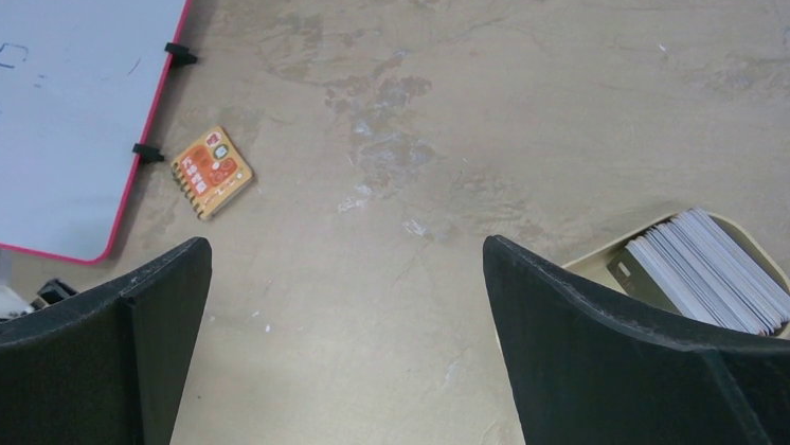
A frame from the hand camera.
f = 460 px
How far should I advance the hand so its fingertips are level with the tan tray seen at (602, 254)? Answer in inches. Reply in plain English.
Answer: Approx. 4.5 inches.
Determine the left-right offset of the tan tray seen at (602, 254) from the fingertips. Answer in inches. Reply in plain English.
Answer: Best guess: 8.1 inches to the right.
